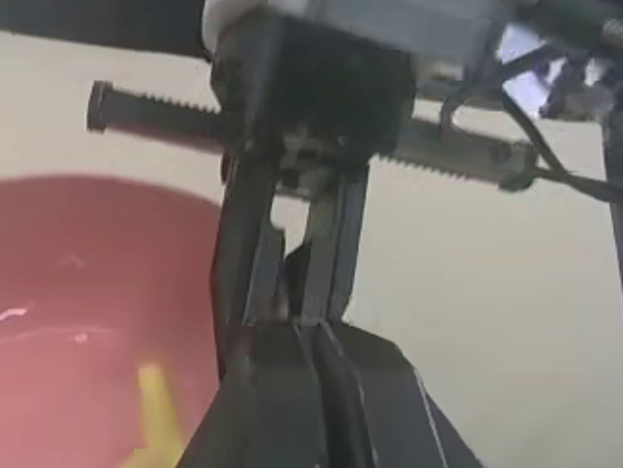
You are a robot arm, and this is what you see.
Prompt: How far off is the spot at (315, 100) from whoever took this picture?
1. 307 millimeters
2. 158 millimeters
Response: 2

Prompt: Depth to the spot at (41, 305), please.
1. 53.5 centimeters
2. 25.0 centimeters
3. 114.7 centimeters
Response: 2

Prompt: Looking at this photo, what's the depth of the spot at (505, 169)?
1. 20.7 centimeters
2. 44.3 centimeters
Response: 1

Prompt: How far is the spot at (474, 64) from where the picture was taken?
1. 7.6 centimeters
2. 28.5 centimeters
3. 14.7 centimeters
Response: 3

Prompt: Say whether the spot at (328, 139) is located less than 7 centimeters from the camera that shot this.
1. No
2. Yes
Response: 1

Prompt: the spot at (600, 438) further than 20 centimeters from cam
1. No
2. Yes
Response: 2

